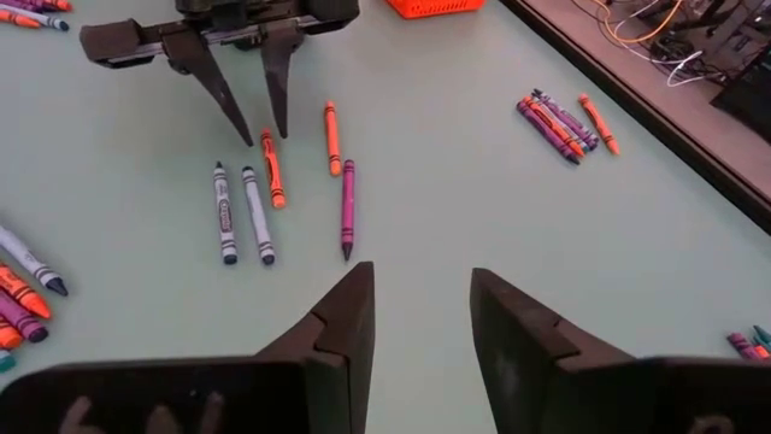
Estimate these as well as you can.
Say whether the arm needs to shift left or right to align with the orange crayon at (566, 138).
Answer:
right
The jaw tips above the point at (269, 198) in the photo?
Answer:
no
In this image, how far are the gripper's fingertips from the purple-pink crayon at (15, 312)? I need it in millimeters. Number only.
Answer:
230
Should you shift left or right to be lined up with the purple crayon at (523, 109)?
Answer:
right
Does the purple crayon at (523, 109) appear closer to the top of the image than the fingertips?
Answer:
yes
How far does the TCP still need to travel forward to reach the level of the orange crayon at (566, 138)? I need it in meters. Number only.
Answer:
0.281
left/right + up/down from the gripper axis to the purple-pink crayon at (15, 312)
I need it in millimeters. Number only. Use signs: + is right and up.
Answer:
(-208, -62)
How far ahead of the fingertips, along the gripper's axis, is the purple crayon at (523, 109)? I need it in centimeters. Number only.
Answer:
31.6
